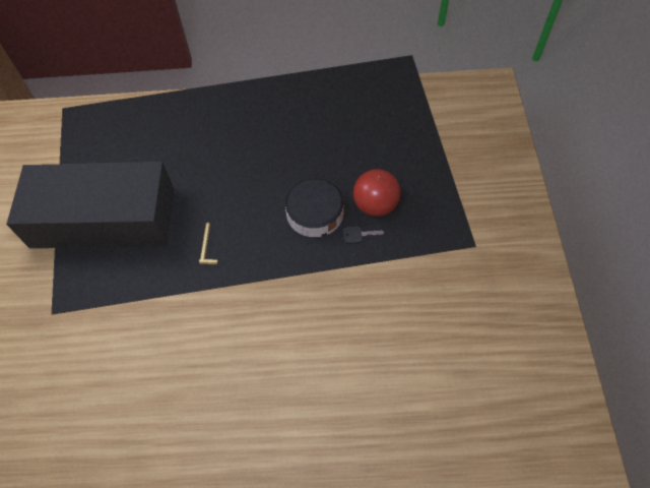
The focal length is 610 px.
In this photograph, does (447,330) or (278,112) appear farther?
(278,112)

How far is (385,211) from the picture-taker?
2.851 ft

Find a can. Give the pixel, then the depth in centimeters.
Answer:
(314,207), 87.0 centimeters

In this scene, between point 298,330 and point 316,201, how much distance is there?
189 millimetres

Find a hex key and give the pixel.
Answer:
(204,247)

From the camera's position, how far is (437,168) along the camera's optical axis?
94.1 centimetres

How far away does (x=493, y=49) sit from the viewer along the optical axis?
2281 millimetres

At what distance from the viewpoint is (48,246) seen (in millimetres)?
880

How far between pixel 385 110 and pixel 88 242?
0.51 m

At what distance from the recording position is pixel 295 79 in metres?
1.04

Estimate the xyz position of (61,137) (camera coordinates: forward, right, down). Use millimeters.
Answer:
(986, -437, -176)

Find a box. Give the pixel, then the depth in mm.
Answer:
[92, 205], 834 mm

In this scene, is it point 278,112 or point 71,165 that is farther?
point 278,112

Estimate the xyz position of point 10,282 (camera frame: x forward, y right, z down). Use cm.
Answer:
(86.1, -45.6, 5.5)

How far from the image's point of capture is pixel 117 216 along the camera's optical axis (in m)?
0.82

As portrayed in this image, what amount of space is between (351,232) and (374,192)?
71mm

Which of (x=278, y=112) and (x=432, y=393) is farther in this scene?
(x=278, y=112)

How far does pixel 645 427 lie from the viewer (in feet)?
5.31

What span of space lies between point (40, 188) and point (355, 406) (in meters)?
0.54

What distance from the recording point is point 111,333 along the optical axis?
82.0cm
